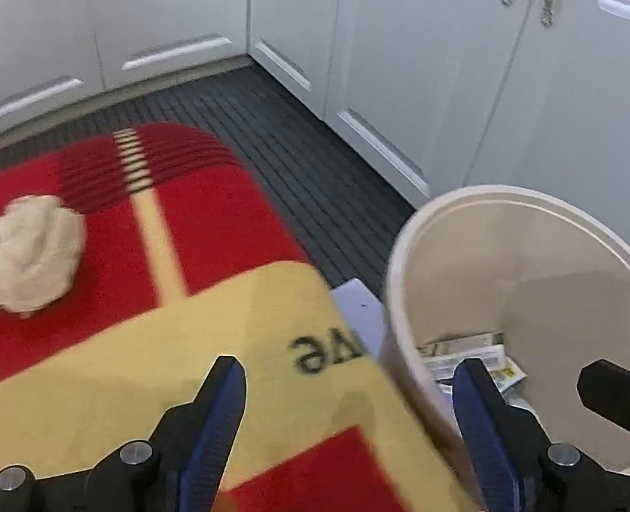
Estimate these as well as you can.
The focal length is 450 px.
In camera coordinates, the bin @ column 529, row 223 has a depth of 15 inches.
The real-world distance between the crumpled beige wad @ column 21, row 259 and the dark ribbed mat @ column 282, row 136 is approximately 39 inches.
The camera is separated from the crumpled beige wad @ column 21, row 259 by 6 inches.
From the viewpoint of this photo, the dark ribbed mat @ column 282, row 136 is 44 inches away.
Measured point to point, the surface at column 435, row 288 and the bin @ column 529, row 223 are 4 inches apart.
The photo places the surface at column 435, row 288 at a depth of 16 inches.
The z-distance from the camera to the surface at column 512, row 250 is 16 inches.
